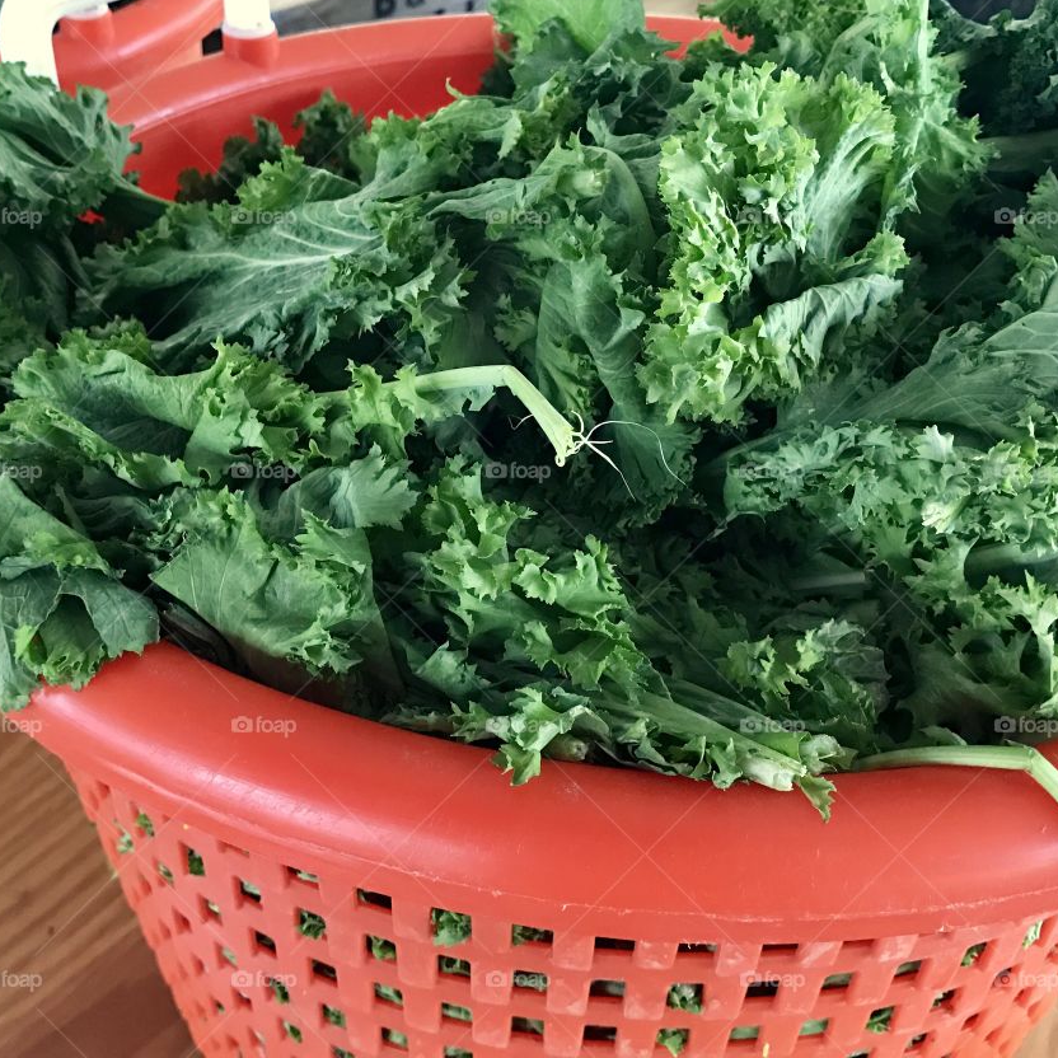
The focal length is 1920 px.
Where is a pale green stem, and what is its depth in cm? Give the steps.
Location: (519, 391)
Endpoints: (417, 375), (577, 438)
Size in the image = √((577 − 417)² + (438 − 375)²) = 172 px
Real size ≈ 6.2 cm
Depth = focal length × real size / size in the image = 1920 × 6.2 / 172 = 69.2 cm
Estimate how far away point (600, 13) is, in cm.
81.4
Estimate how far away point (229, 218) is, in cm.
81.2
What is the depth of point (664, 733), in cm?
66.0
